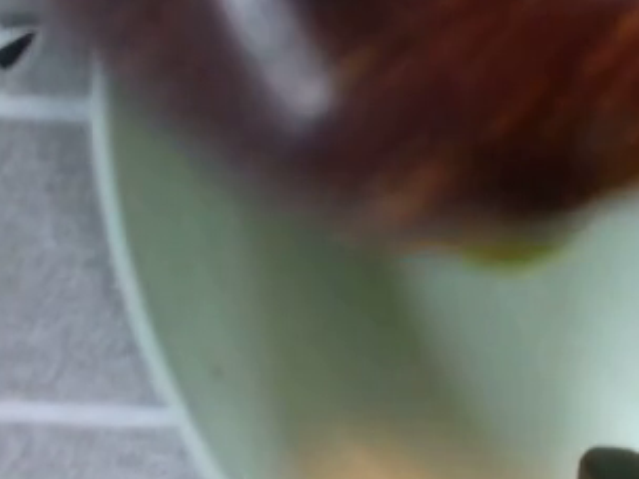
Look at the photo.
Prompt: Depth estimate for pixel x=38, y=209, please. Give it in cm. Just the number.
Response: 18.5

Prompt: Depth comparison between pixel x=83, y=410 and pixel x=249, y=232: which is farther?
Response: pixel x=83, y=410

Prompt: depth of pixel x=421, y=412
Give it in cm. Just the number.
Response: 17.9

